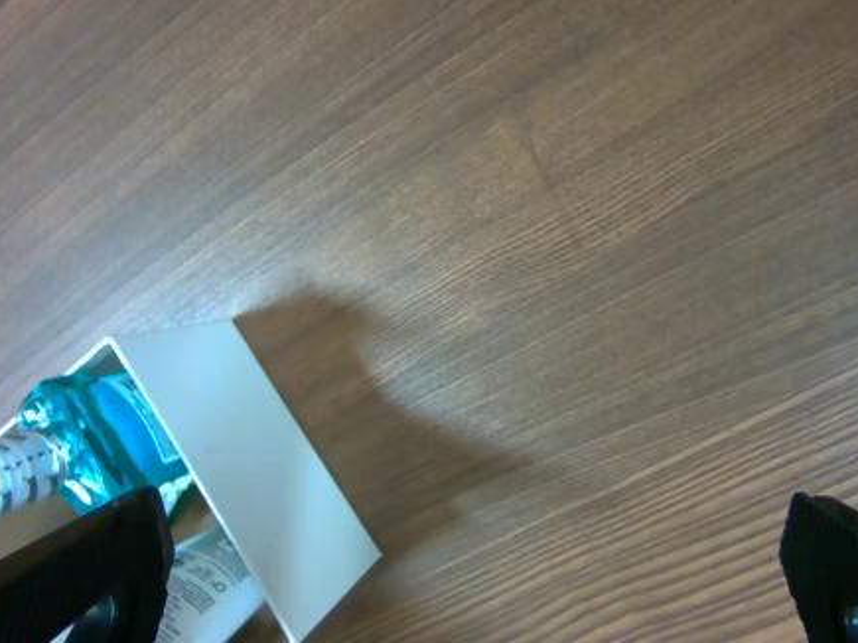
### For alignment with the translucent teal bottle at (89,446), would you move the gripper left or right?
Confirmed: left.

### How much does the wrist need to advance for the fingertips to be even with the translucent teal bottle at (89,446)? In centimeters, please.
The translucent teal bottle at (89,446) is 17.2 cm ahead.

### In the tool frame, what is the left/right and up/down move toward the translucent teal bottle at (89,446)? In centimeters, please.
To center the translucent teal bottle at (89,446) on the tool axis, the gripper moves 19.5 cm to the left and 12.5 cm down.

